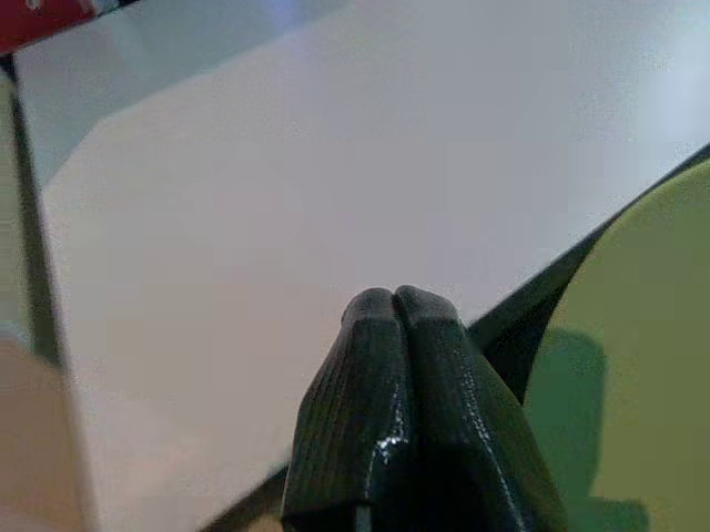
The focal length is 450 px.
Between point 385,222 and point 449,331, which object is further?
point 385,222

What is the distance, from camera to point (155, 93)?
1.145 ft

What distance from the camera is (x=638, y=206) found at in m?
0.160

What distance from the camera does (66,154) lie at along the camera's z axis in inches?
12.28

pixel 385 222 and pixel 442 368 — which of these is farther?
pixel 385 222

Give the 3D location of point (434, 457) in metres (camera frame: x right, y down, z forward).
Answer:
(0.010, 0.026, 0.060)

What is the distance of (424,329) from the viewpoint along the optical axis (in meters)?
0.074

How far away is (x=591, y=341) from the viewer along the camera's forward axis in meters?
0.150

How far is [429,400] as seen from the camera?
0.209ft

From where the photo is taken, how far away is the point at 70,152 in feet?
1.026

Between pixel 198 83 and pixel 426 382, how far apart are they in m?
0.346

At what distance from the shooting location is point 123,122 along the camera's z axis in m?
0.325

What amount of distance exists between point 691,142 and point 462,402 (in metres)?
0.198

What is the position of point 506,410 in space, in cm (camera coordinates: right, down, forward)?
(2.1, 2.1, 6.4)

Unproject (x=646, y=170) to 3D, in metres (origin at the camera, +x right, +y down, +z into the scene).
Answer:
(0.119, -0.040, 0.185)

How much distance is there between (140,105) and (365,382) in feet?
1.147

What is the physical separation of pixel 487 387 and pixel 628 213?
13.0 centimetres

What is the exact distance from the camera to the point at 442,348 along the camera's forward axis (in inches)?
2.74

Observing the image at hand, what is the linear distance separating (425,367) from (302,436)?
0.021m

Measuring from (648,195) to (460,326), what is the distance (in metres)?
0.125
